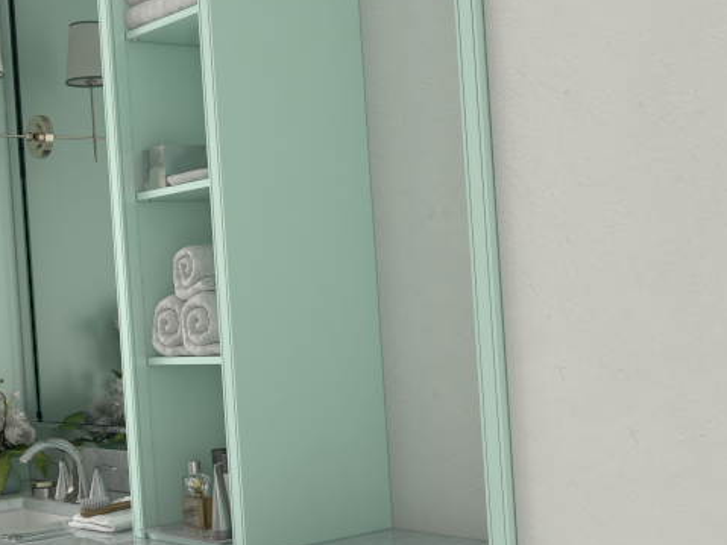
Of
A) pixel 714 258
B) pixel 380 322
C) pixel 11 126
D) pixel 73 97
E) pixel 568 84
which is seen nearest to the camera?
pixel 714 258

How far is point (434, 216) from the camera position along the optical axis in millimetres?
3128

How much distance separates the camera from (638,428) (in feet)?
7.12

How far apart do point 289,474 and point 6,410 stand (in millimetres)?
1649

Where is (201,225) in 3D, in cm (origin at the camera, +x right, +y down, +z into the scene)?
(-42, -12, 350)

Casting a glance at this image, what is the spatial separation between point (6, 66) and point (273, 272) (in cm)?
210

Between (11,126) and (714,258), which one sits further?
(11,126)

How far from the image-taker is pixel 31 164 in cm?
467

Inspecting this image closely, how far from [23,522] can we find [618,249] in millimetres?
2723

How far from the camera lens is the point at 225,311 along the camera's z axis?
9.91ft

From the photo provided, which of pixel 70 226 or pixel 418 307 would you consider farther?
pixel 70 226

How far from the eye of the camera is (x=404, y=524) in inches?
128

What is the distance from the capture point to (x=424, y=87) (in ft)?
10.3

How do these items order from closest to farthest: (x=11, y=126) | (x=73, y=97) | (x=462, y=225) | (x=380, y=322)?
(x=462, y=225)
(x=380, y=322)
(x=73, y=97)
(x=11, y=126)

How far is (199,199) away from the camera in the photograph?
137 inches

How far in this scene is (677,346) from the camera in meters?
2.11

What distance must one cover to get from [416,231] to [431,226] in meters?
0.05

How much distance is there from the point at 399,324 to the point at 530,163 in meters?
0.97

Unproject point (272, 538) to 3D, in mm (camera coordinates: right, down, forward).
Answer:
(-208, 606, 3040)

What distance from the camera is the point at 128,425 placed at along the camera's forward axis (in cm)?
337

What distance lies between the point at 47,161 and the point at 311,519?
1986mm

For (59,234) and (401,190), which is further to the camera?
(59,234)

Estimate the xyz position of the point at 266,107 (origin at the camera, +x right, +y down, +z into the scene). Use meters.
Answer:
(-0.22, -0.38, 3.10)
